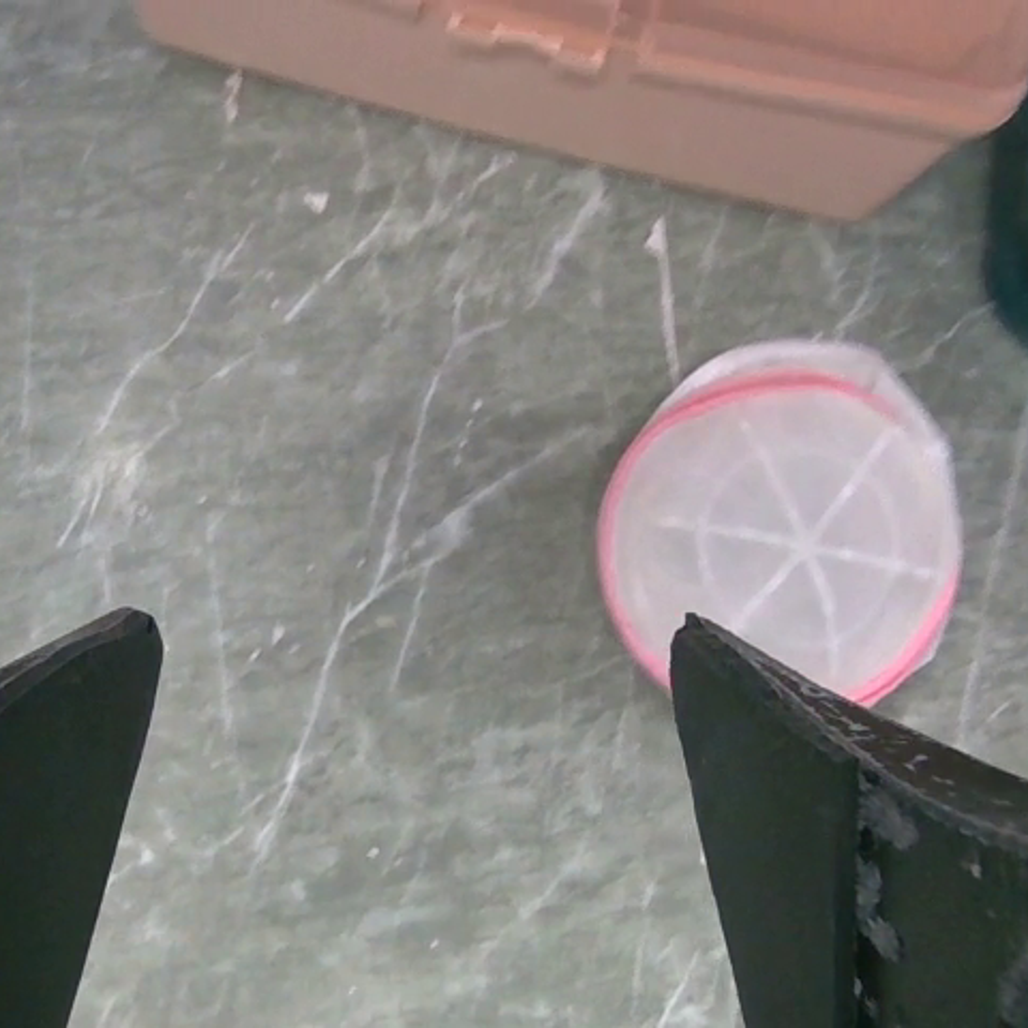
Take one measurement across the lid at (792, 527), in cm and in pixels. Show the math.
Real span ≈ 16.1 cm
Opposite edges: (603, 511), (960, 543)
Apparent span = √((960 - 603)² + (543 - 511)²) = 358 px
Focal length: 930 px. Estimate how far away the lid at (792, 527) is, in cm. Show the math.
Distance from the camera = focal length · real span / apparent span = 930 · 16.1 / 358 = 41.8 cm
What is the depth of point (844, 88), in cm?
38.6
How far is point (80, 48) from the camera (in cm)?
48.2
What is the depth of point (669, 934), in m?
0.392
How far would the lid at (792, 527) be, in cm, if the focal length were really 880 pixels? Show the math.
Distance from the camera = focal length · real span / apparent span = 880 · 16.1 / 358 = 39.6 cm
